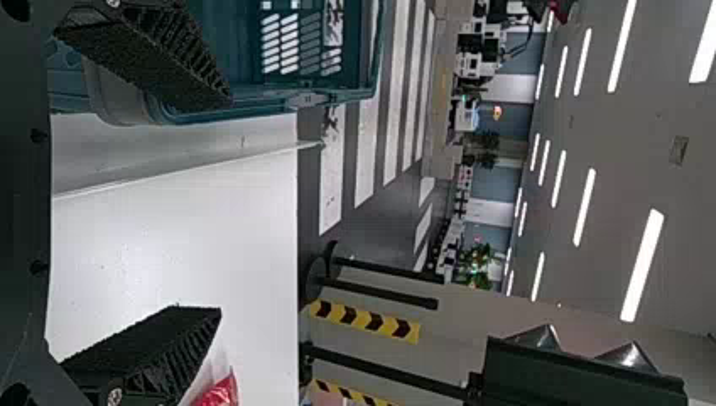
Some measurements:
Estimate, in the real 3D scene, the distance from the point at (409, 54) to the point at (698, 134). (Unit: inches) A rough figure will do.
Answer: About 108 in
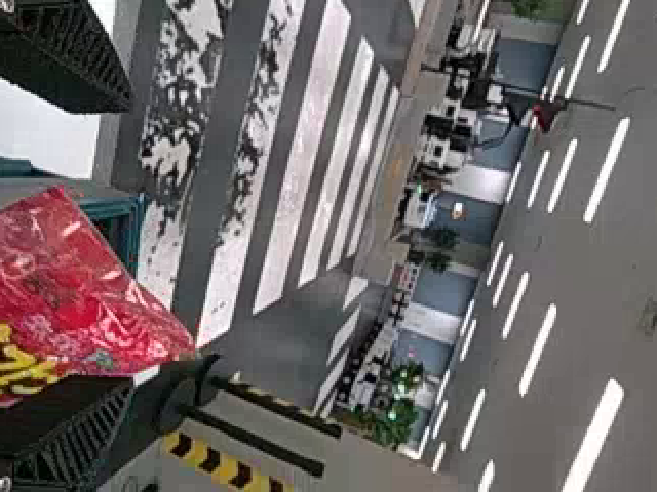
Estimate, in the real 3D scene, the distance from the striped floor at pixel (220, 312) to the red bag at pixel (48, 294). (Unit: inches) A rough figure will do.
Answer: About 100 in
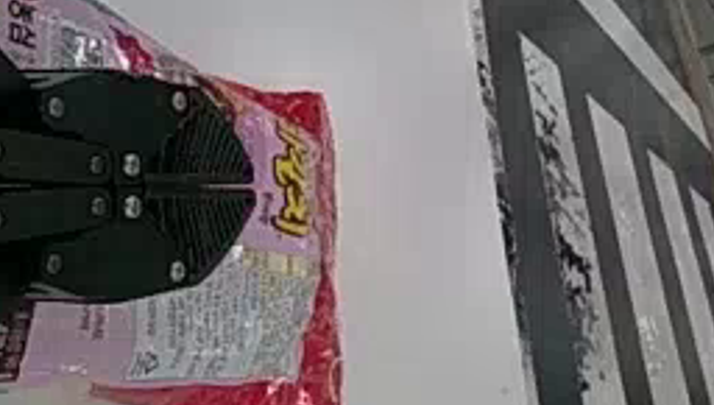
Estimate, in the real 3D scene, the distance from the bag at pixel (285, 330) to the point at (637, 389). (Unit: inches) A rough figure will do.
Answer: About 106 in
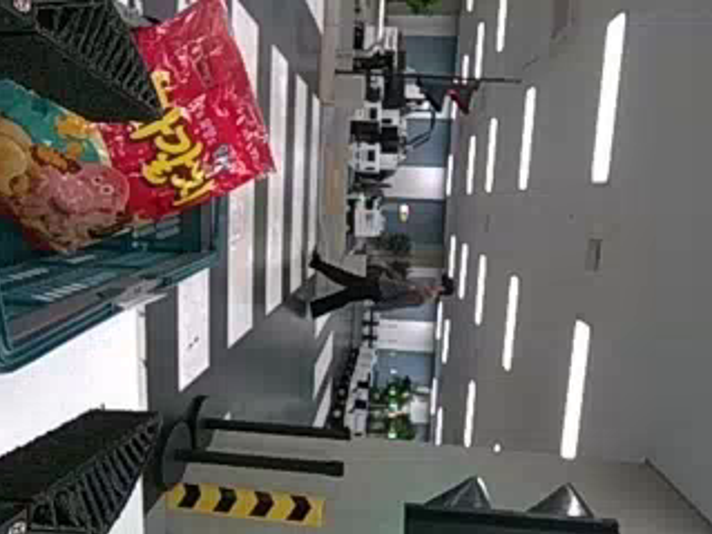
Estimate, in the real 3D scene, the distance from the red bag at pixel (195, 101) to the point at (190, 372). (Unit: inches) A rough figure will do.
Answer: About 99 in
